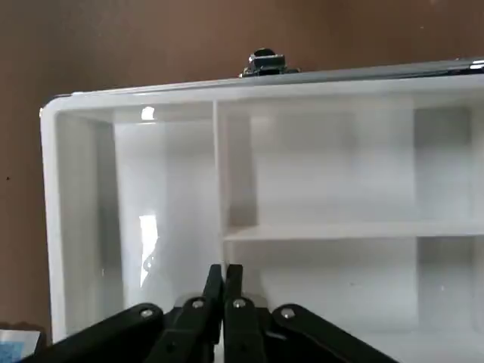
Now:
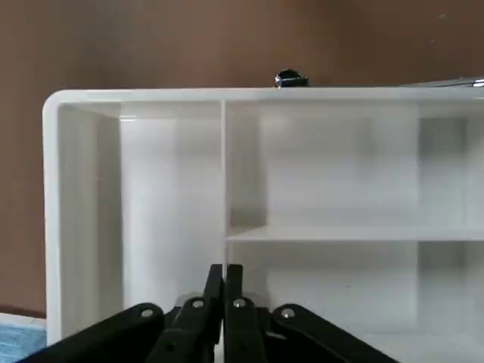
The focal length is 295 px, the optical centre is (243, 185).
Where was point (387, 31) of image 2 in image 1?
[375, 16]
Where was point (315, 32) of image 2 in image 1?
[298, 15]
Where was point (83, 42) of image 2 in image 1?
[41, 20]
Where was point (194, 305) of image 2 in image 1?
on the gripper
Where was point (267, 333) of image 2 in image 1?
on the gripper
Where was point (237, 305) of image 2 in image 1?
on the gripper
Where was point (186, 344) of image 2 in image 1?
on the gripper
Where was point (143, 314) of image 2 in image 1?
on the gripper
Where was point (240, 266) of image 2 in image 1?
on the gripper
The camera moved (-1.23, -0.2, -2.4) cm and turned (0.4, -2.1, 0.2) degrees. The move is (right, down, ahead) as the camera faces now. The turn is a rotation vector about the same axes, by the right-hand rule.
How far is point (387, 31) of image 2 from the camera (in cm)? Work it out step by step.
In image 1: (375, 16)
Lens distortion: small
Corrected for the turn = (375, 16) rotated by (-0.4, 2.1, -0.2) degrees = (387, 15)
Disparity in y = 15 − 31 = -16 px
Pixels from centre = 15 − 185 = -170 px
Depth = (focal length × move down − pixels from centre × move ahead) ÷ disparity = (295 × (-0.2) − (-170) × (-2.4)) ÷ (-16) = (-59 − 408) ÷ (-16) = -467 ÷ (-16) = 29.2 cm
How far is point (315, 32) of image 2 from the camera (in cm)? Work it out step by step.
In image 1: (298, 15)
Lens distortion: small
Corrected for the turn = (298, 15) rotated by (-0.4, 2.1, -0.2) degrees = (308, 16)
Disparity in y = 16 − 32 = -16 px
Pixels from centre = 16 − 185 = -169 px
Depth = (focal length × move down − pixels from centre × move ahead) ÷ disparity = (295 × (-0.2) − (-169) × (-2.4)) ÷ (-16) = (-59 − 405.6) ÷ (-16) = -464.6 ÷ (-16) = 29.0 cm
